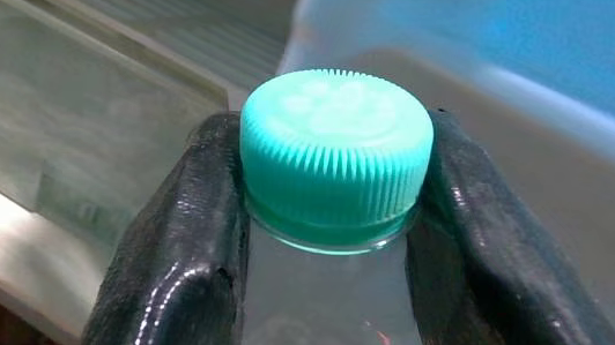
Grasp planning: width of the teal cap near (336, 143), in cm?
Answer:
2.8 cm
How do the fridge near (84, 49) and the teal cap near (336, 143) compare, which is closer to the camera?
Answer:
the teal cap
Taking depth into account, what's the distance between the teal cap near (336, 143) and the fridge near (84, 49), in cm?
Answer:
43.5 cm
